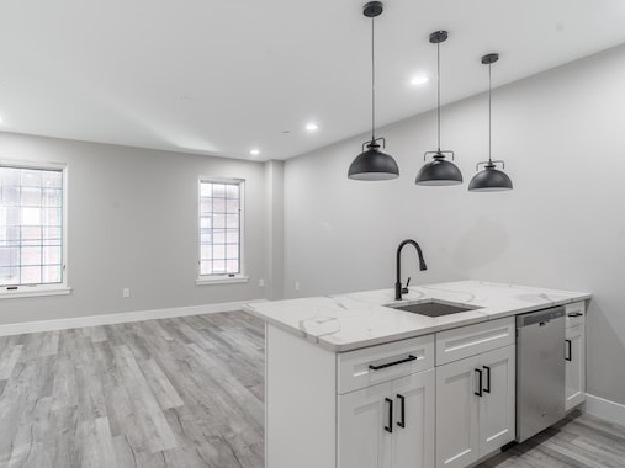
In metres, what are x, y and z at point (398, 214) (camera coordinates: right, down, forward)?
(1.04, -0.24, 4.46)

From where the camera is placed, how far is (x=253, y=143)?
5335 millimetres

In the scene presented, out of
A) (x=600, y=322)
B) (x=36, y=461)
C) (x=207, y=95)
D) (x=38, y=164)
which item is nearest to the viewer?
(x=36, y=461)

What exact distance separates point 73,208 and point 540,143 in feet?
18.7

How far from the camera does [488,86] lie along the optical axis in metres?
3.44

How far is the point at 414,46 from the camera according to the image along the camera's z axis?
2.66 meters

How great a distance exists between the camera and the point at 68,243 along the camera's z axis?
4.87m

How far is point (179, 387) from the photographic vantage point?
3.17 metres

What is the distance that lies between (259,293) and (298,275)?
36.9 inches

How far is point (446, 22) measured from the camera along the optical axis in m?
2.38

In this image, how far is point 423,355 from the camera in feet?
6.06

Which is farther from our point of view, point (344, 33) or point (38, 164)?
point (38, 164)

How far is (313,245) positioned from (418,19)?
13.2ft

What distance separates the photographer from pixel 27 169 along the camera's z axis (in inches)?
185

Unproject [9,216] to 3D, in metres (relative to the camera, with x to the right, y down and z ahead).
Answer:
(-4.19, -0.25, 4.57)

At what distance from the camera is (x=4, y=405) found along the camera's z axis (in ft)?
8.86

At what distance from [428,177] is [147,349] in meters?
3.66

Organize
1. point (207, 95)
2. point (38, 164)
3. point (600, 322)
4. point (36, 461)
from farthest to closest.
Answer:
point (38, 164), point (207, 95), point (600, 322), point (36, 461)

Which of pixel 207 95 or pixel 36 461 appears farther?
pixel 207 95

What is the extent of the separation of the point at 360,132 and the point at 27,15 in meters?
3.77

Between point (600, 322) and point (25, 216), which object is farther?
point (25, 216)

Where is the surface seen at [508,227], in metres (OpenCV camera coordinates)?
(1.76, -0.07, 3.40)

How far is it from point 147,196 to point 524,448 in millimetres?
5432
